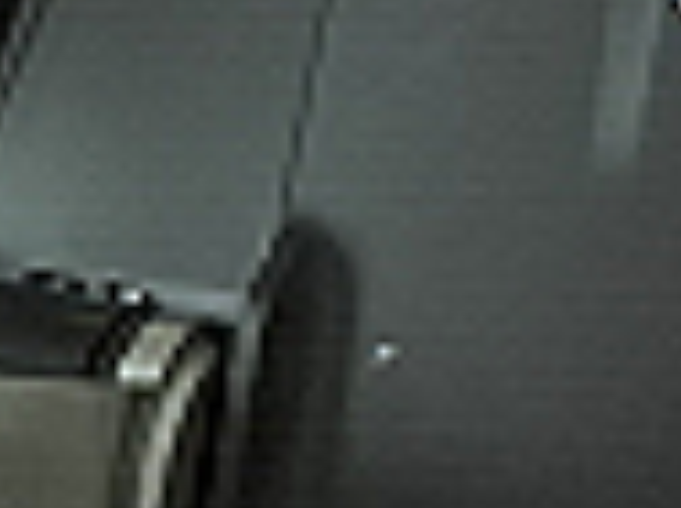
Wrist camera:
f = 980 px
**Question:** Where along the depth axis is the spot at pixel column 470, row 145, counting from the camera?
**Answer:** 42.7cm

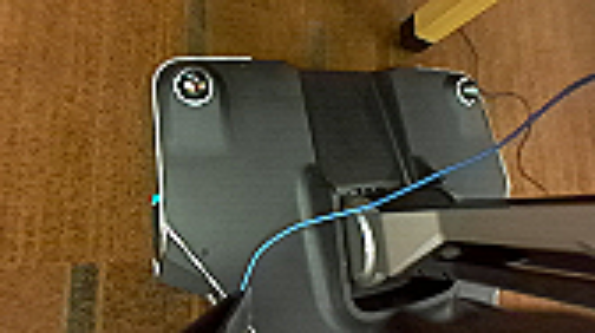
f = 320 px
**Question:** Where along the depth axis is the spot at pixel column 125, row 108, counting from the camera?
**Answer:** 69.1cm

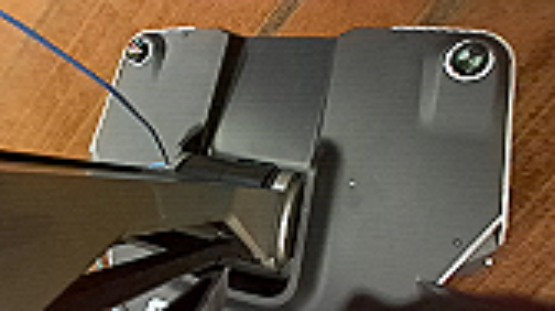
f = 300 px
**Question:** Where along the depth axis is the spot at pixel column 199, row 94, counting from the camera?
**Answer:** 50.4cm

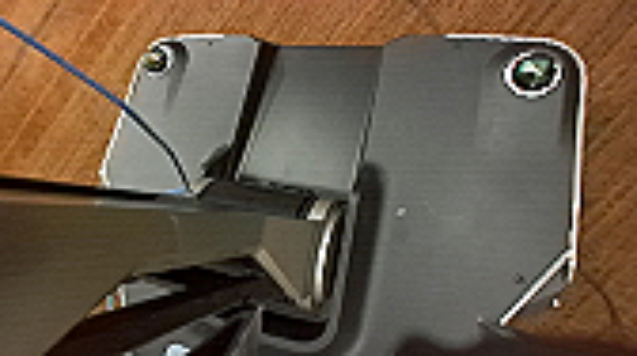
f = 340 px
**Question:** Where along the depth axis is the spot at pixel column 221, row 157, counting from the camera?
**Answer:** 48.8cm

